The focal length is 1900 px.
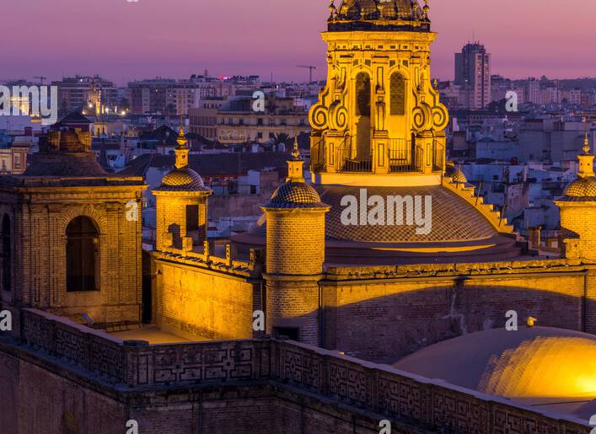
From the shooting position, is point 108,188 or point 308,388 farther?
point 108,188

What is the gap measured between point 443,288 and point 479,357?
375cm

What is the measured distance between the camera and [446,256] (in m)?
32.2

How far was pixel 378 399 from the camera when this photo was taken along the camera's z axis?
25.9 m

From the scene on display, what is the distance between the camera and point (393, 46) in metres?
33.5

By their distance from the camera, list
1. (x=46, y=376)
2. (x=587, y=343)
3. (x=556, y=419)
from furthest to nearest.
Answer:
(x=46, y=376) > (x=587, y=343) > (x=556, y=419)

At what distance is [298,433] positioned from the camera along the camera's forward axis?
28431 millimetres

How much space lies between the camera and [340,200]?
33.0m

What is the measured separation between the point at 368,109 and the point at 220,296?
14.2ft

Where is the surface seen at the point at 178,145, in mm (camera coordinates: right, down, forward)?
(-2345, -1405, 37368)

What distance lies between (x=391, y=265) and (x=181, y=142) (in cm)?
864

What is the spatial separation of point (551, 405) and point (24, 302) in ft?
41.5

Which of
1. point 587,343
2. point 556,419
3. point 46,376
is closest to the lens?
point 556,419

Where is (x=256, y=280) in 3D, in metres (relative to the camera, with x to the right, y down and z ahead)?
(-0.67, 1.03, 30.91)

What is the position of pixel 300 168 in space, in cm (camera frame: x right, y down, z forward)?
(4, -78, 3093)

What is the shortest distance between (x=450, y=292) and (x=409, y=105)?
4051 mm

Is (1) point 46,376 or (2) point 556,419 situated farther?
(1) point 46,376

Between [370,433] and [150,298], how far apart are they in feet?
36.9

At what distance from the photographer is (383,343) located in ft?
101

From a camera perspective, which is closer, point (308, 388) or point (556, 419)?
point (556, 419)

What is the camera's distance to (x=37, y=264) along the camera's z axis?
35.2 m

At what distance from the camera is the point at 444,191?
110 feet

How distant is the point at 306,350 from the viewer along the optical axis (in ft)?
92.9
